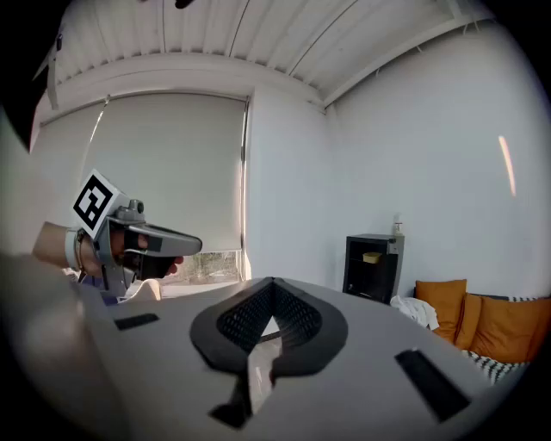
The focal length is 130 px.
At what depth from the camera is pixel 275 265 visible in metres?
1.066

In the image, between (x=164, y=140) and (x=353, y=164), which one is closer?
(x=164, y=140)

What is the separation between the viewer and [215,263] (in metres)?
1.307

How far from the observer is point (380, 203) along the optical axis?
997mm

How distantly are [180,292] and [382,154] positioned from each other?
2421 mm

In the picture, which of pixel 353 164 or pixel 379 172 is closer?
pixel 379 172

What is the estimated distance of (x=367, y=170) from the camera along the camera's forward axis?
109.6 centimetres

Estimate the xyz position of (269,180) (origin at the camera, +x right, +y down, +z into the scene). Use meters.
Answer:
(-0.055, -0.310, 1.081)

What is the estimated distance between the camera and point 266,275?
103.0 cm

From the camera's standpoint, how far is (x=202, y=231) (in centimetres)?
100.9

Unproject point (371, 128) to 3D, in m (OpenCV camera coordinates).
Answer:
(0.965, -0.886, 0.981)

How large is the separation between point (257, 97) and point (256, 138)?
1.783 feet

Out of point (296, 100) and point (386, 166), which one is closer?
point (386, 166)

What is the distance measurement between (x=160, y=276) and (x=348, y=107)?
80.62 inches

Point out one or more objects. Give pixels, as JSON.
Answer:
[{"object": "small bottle", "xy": [398, 225]}]

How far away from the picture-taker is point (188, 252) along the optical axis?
16.2 centimetres

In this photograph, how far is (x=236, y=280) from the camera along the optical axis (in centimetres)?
138.6

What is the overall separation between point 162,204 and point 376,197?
1.903 metres
